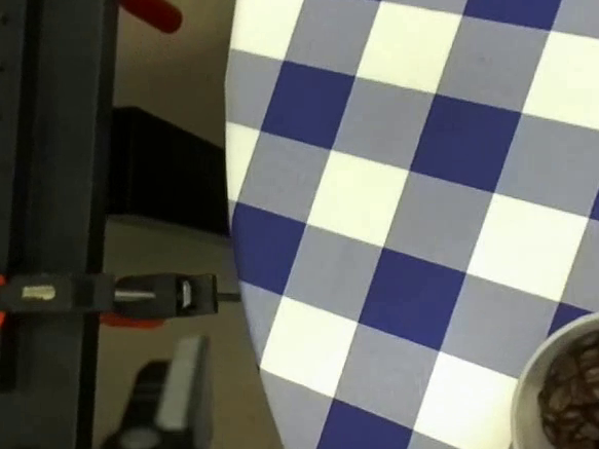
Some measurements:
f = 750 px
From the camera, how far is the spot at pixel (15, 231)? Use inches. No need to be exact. About 15 in.
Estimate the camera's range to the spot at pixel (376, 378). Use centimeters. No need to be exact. About 38 cm.
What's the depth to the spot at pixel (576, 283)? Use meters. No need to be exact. About 0.35 m.
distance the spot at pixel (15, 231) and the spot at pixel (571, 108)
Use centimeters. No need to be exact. About 28 cm.
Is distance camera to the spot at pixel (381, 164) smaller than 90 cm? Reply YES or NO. YES.
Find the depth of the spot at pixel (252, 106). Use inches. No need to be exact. About 17 in.
